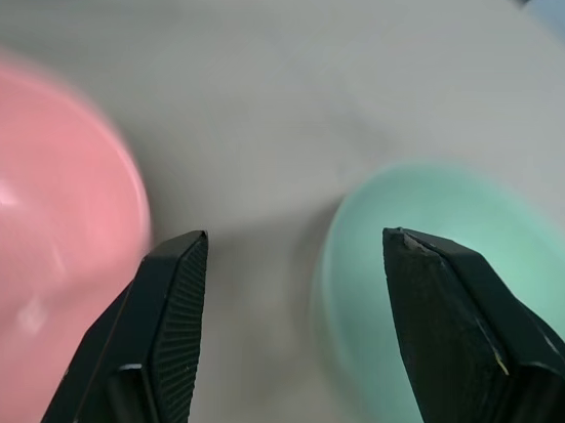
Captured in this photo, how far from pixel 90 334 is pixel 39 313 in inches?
4.21

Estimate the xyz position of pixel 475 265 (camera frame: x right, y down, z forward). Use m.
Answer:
(0.035, 0.010, 0.074)

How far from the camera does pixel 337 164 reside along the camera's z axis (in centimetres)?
25.2

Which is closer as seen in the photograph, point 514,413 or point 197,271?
point 514,413

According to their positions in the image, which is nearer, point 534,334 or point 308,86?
point 534,334

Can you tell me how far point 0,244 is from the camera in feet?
0.502

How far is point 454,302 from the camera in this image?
0.069 metres

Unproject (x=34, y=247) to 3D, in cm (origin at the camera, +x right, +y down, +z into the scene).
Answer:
(-10.0, 1.4, 15.6)

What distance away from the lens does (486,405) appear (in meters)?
0.063

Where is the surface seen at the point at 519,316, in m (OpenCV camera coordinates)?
(0.037, 0.016, 0.065)

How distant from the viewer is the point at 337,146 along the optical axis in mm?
260

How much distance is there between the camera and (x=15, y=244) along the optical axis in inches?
6.08

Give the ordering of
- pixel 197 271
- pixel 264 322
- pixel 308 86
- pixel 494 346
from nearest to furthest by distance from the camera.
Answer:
pixel 494 346 → pixel 197 271 → pixel 264 322 → pixel 308 86

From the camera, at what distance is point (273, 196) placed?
0.219 m

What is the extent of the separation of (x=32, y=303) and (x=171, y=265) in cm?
11.0

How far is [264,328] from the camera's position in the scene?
17.5cm

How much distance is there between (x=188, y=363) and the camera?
7.5cm

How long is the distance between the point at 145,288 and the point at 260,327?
0.112 metres

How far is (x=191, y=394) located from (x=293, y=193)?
0.517 ft

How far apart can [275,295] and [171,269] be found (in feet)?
0.389

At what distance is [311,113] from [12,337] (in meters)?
0.204

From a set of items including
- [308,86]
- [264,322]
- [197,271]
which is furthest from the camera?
[308,86]

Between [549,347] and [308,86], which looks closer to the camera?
[549,347]
